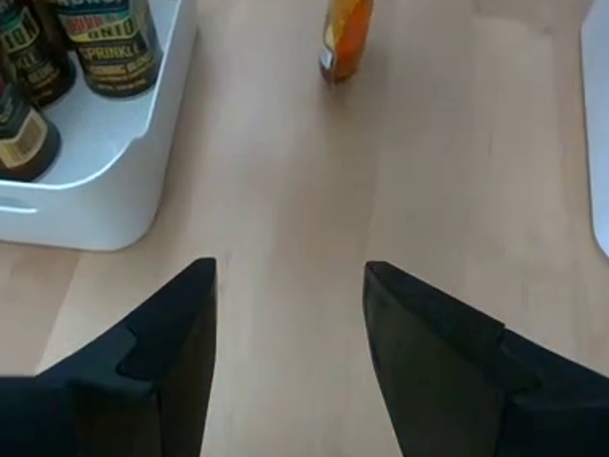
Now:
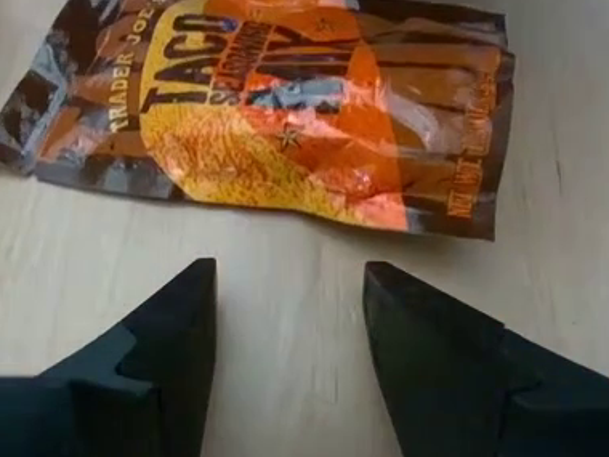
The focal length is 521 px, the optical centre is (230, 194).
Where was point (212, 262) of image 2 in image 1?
on the gripper
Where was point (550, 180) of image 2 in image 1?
[488, 147]
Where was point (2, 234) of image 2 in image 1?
[237, 154]
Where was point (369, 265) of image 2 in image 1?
on the gripper
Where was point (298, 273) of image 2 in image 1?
[368, 178]
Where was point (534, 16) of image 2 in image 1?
[498, 65]
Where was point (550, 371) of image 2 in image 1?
on the gripper
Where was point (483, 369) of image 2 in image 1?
on the gripper
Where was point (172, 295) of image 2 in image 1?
on the gripper
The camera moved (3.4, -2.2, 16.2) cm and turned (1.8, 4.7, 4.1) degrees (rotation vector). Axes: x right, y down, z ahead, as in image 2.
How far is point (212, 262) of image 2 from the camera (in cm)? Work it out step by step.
Match in image 1: it moves with the camera, so can't triangulate
Estimated depth ≈ 10.4 cm
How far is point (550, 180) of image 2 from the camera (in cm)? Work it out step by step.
Match in image 1: (488, 147)
Lens distortion: small
Without the rotation = (488, 147) rotated by (-1.8, -4.7, -4.1) degrees = (433, 149)
Disparity in x = 433 - 550 = -117 px
Pixels from centre = 433 - 230 = 203 px
Depth = (focal length × move right - pixels from centre × move ahead) / disparity = (521 × 3.4 - 203 × 16.2) / (-117) = (1771.4 - 3288.6) / (-117) = -1517.2 / (-117) = 13.0 cm
